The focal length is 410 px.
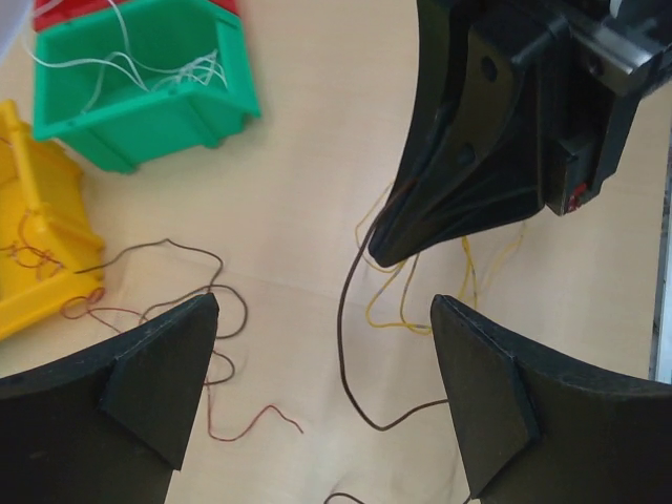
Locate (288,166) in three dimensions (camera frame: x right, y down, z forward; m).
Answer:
(-0.047, -0.085, 0.381)

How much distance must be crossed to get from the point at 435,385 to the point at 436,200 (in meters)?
0.19

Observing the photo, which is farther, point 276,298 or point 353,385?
point 276,298

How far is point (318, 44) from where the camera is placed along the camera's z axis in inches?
16.46

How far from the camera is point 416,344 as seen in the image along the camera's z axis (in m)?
0.32

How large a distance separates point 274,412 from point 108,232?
0.23 m

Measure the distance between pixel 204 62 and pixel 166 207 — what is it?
0.525 feet

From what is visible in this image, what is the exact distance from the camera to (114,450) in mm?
84

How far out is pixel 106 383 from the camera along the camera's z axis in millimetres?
81

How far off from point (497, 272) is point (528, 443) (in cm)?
26.7

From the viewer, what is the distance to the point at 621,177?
0.33 m

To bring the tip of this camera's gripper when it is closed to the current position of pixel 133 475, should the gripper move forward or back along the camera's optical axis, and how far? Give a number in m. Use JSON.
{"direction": "back", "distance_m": 0.058}

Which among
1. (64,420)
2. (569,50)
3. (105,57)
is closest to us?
(64,420)

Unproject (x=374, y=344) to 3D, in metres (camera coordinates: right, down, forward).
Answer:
(0.028, 0.068, 0.323)

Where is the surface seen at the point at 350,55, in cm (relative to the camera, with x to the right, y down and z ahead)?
(1.1, -20.2, 40.8)

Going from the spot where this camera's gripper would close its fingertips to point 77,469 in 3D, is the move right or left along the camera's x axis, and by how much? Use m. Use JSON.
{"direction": "left", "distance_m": 0.041}

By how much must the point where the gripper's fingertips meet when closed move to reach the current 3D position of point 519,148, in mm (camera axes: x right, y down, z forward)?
(73, -57, 3)

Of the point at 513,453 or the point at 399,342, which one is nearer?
the point at 513,453

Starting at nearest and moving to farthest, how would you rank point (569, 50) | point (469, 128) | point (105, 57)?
point (569, 50) < point (469, 128) < point (105, 57)

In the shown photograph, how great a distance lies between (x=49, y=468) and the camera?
0.07 m

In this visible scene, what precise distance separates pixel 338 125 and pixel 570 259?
0.23m

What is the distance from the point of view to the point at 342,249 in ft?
1.15

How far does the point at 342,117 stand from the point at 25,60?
391 millimetres

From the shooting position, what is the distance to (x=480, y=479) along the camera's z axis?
0.10 meters

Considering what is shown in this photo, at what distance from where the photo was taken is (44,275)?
14.91 inches

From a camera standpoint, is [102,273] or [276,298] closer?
[276,298]

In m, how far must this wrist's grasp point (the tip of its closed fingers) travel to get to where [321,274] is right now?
0.20
